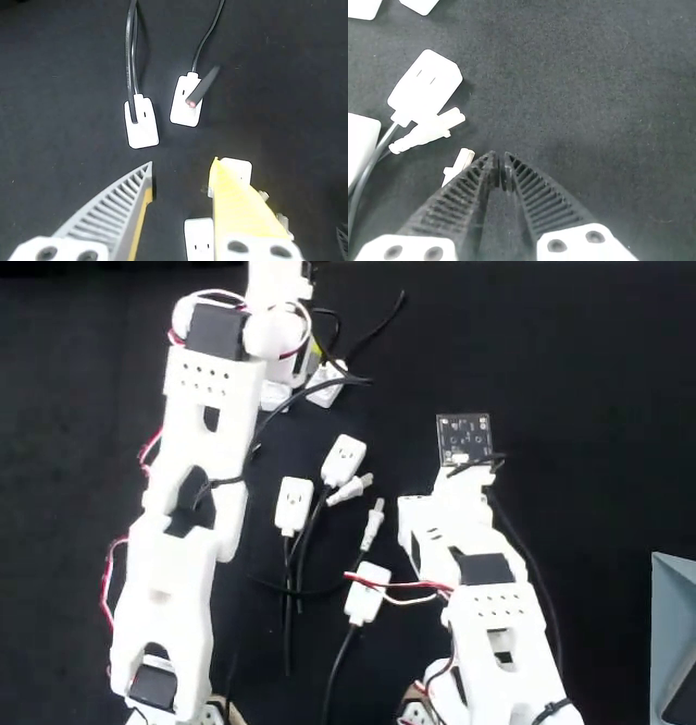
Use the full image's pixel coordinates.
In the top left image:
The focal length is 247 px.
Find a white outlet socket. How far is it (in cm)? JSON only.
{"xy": [142, 122], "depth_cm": 24.2}
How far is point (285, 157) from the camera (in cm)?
26.1
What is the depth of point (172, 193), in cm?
26.0
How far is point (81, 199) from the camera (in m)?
0.261
